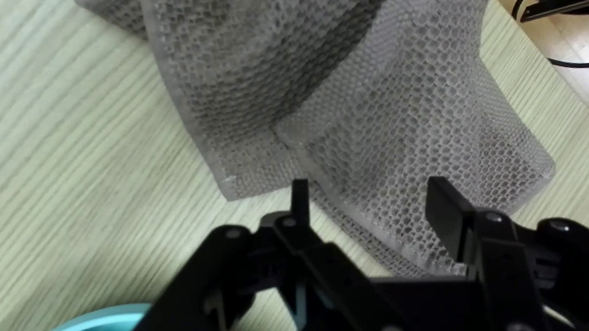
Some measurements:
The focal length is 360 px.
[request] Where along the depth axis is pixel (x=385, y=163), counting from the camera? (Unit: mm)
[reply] About 206 mm
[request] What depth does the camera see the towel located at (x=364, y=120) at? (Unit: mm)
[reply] About 190 mm
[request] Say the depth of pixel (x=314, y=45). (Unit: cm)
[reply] About 17 cm
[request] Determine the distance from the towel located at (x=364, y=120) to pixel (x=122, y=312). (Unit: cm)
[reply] About 16 cm
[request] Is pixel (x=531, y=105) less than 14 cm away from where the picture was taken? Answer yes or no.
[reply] No
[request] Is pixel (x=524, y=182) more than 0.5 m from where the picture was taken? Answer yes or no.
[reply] No
